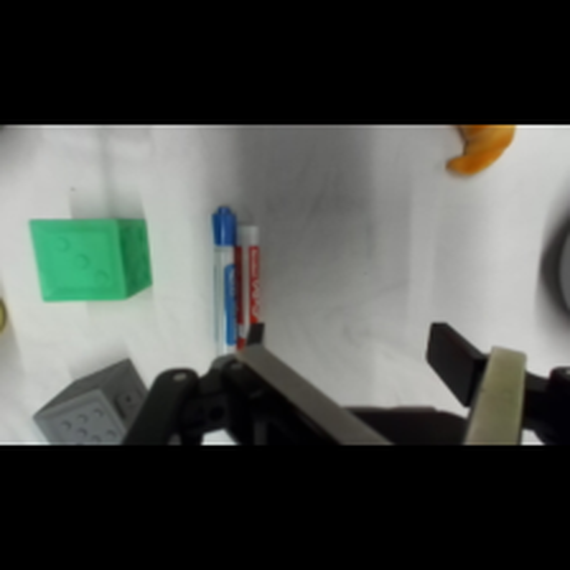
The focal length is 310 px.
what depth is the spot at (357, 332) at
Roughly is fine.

~11 in

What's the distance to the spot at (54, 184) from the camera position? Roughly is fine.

~9 in

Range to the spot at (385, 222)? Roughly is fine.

~10 in

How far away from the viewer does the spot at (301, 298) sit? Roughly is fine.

~11 in

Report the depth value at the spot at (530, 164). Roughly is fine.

~10 in

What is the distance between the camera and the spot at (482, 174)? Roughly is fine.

~10 in

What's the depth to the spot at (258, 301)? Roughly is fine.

~11 in

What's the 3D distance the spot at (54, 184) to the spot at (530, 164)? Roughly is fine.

~15 in

